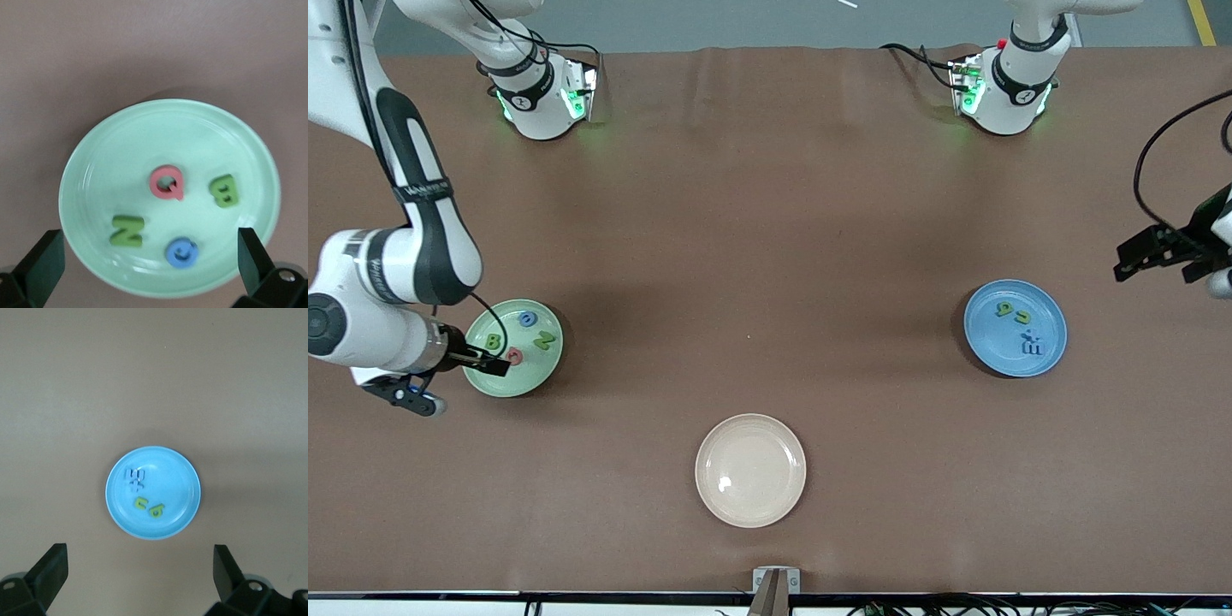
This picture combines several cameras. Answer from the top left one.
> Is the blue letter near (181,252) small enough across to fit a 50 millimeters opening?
Yep.
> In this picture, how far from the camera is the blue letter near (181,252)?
Its depth is about 296 millimeters.
